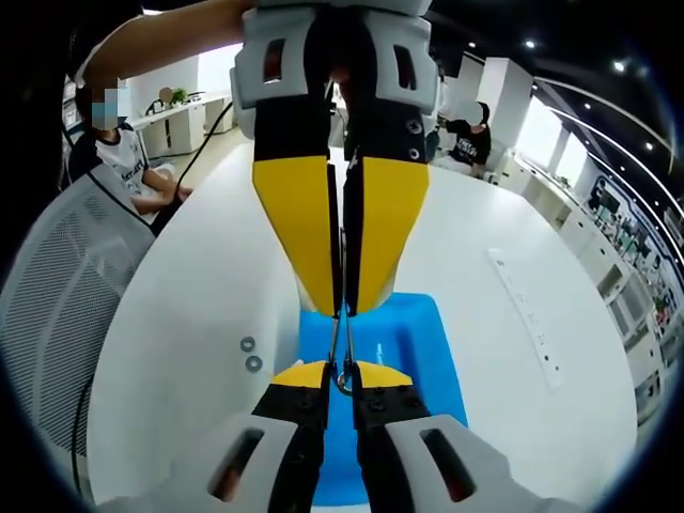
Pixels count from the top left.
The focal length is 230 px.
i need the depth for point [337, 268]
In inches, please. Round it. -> Somewhere near 3 in.
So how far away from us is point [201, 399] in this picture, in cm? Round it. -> Its depth is about 14 cm.
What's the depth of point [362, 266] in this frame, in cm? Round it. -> Its depth is about 7 cm.
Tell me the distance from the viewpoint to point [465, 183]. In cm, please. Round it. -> Depth: 64 cm.
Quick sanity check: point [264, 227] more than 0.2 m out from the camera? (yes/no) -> Yes.
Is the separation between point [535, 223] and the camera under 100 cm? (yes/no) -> Yes.
